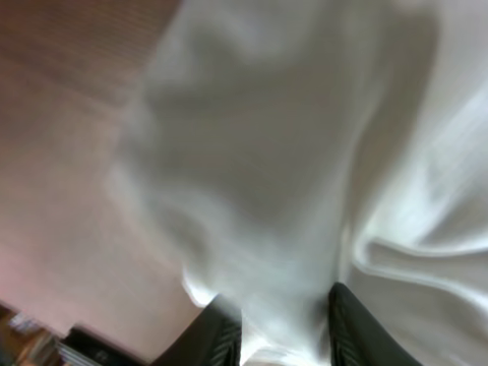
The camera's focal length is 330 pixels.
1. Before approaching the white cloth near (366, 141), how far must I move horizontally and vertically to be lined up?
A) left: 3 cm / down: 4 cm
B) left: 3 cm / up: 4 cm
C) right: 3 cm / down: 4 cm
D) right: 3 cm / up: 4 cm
D)
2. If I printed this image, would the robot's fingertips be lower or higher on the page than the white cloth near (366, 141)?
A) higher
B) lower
B)
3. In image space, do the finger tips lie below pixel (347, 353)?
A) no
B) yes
A)
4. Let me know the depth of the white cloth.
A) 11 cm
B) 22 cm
A)
